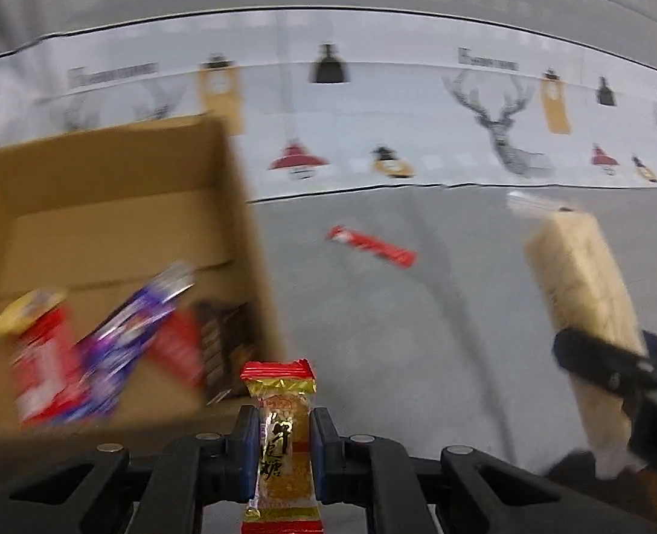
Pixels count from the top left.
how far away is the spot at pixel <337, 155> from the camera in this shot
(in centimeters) Approx. 65.2 cm.
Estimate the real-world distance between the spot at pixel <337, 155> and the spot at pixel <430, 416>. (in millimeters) Approx. 402 mm.
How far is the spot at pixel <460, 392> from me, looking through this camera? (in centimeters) Approx. 42.5 cm.
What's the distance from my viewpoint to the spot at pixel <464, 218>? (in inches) Approx. 23.6 in.
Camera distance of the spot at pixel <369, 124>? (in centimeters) Approx. 68.1 cm.
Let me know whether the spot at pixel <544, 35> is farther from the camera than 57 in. No.
